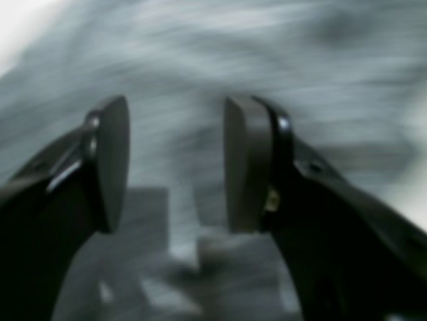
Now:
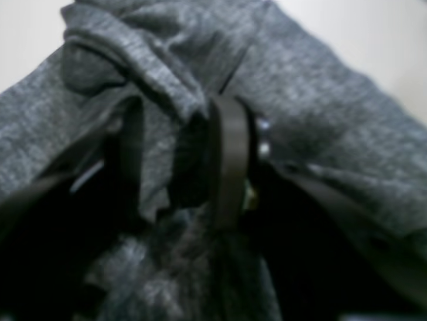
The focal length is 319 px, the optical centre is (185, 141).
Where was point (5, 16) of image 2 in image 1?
out of view
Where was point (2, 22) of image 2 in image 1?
out of view
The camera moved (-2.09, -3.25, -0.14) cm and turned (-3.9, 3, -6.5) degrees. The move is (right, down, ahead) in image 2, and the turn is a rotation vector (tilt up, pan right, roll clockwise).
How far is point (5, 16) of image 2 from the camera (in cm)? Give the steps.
Match in image 1: out of view, so can't triangulate
Depth by eye ≈ 17.9 cm
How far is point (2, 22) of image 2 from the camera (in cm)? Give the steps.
Match in image 1: out of view, so can't triangulate
Depth by eye ≈ 17.8 cm
